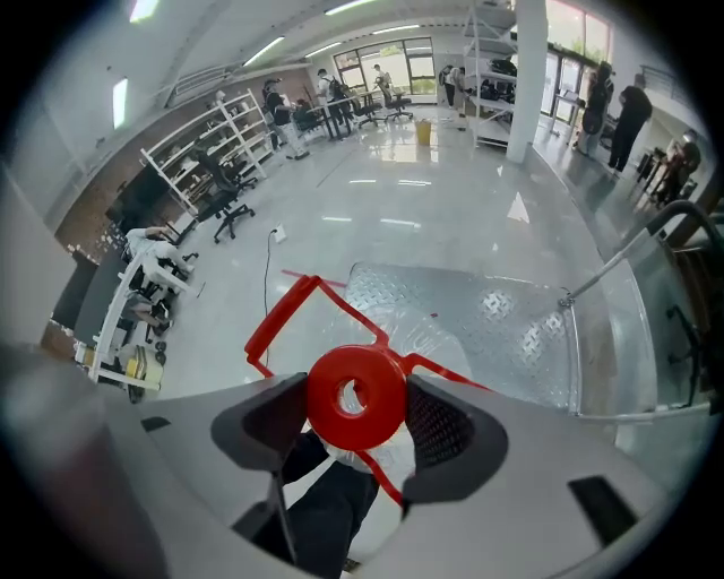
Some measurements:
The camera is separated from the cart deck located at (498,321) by 0.5 m.
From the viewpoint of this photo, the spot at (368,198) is 1.4 m away.
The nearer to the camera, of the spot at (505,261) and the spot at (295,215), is the spot at (505,261).
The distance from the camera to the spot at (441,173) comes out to 1.4 m.
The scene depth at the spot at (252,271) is 1.3 m.
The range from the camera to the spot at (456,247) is 1.0 m.
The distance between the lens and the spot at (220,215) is 1.6 m.
